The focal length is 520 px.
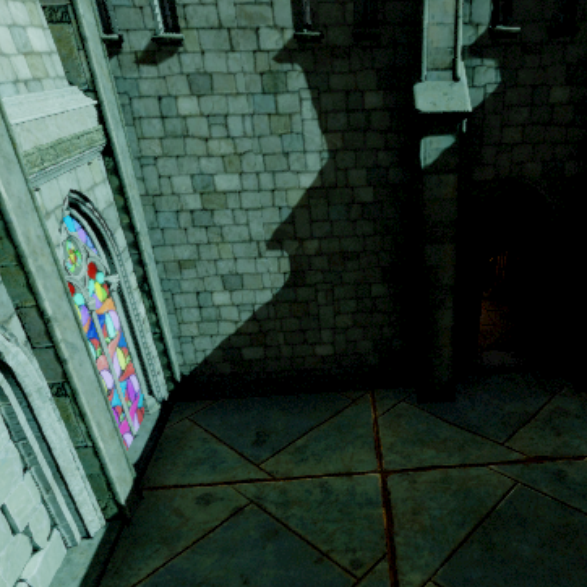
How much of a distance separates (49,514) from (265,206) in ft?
18.8

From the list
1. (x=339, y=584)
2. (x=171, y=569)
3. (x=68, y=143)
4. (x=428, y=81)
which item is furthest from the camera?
(x=428, y=81)

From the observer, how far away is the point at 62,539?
294 inches

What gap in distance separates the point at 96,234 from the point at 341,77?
15.1 ft

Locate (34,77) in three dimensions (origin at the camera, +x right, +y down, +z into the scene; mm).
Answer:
(-3210, -2713, 7775)

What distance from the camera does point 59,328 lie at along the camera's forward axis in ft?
22.1

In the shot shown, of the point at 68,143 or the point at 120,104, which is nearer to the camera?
the point at 68,143

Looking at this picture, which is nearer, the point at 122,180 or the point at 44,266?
the point at 44,266

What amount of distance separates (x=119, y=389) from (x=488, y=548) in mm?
6455

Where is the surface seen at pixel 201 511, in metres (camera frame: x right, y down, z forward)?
(-1.35, 3.36, 7.95)

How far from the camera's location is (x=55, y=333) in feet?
21.7

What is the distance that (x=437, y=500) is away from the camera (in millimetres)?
7436

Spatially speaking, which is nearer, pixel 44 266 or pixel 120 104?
pixel 44 266

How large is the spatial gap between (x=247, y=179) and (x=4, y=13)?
3630 mm

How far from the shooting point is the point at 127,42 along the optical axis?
892 centimetres

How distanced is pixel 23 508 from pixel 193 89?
6.51 meters

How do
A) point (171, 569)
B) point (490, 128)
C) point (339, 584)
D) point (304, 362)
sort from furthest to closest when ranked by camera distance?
point (304, 362), point (490, 128), point (171, 569), point (339, 584)

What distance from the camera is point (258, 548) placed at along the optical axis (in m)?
7.13

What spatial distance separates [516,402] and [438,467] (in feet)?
8.04

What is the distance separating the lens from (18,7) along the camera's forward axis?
7.74 m

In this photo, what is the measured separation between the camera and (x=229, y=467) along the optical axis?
8.77m

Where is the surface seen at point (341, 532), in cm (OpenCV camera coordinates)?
(70, 347, 716)

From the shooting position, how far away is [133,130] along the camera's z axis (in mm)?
9368
